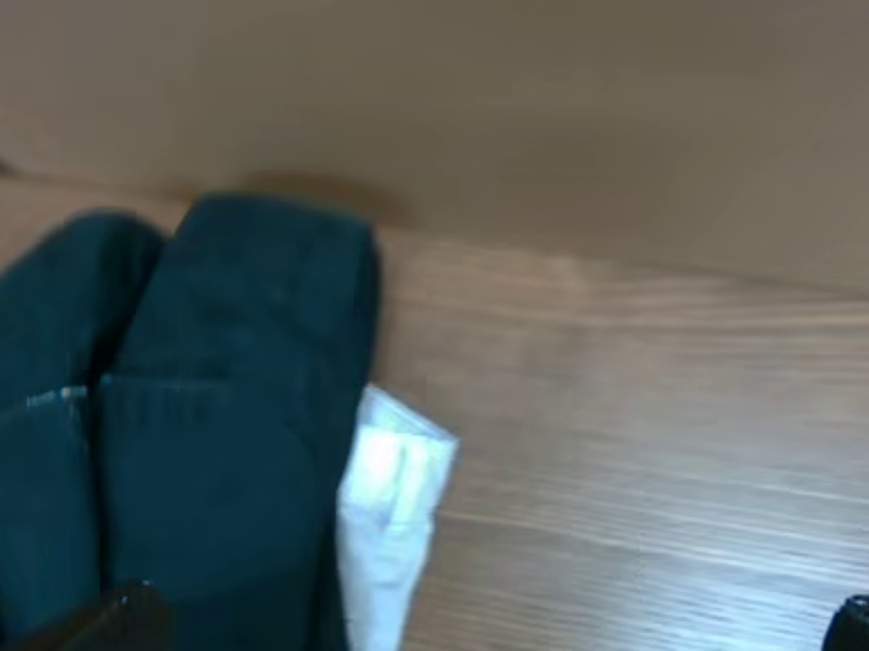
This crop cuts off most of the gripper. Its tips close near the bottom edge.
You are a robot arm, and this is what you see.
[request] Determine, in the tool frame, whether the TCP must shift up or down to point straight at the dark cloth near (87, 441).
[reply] It's down in the gripper's frame.
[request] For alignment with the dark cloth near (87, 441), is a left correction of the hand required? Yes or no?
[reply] Yes
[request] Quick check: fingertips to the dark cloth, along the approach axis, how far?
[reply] 7.6 inches more.
